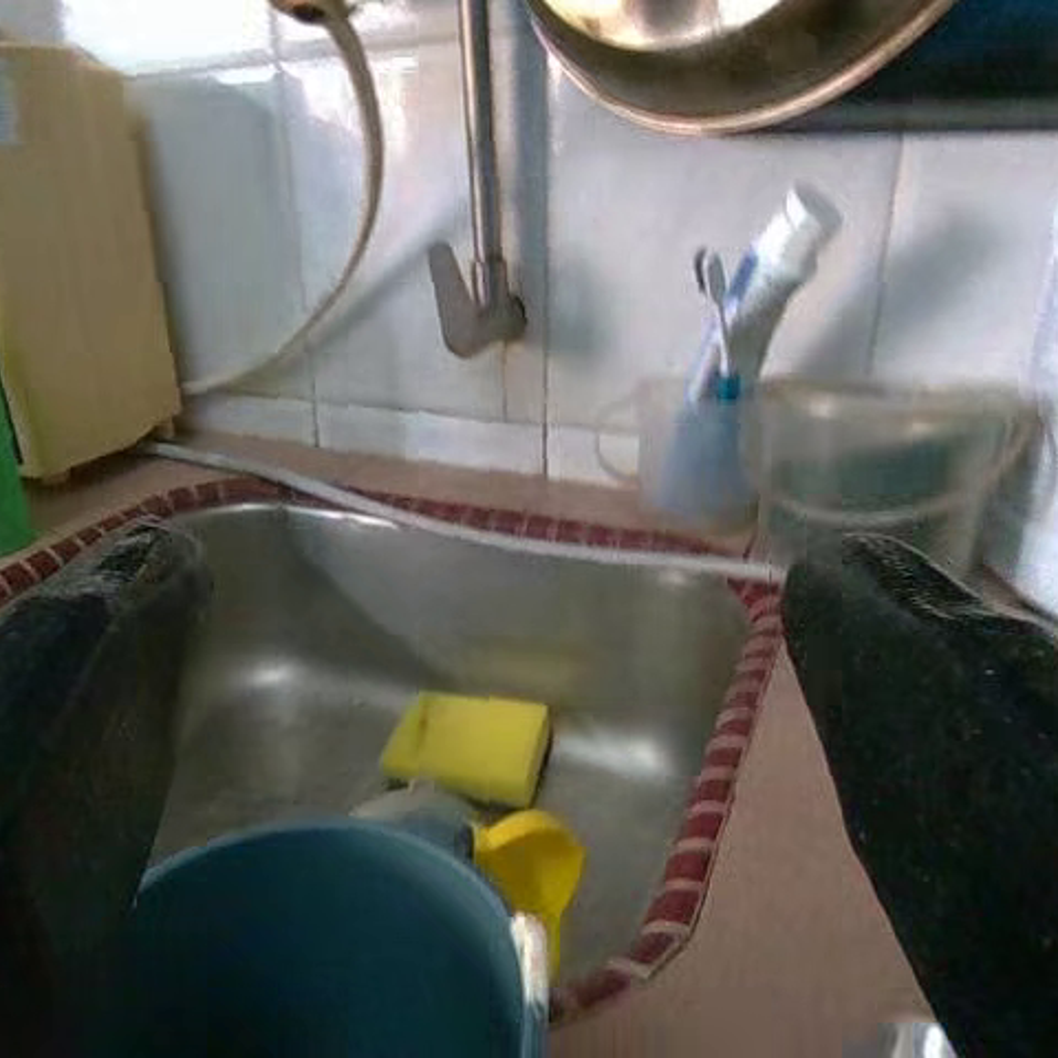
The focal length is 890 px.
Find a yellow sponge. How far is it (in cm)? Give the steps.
Pixel: (479, 748)
Endpoints: (400, 723), (542, 761)
Size in pixels = √((542 − 400)² + (761 − 723)²) = 147 px
Physical size ≈ 9.5 cm
Depth = focal length × physical size / size in pixels = 890 × 9.5 / 147 = 57.5 cm
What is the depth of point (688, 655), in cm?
47.4
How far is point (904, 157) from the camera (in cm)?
44.3
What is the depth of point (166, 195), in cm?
66.9
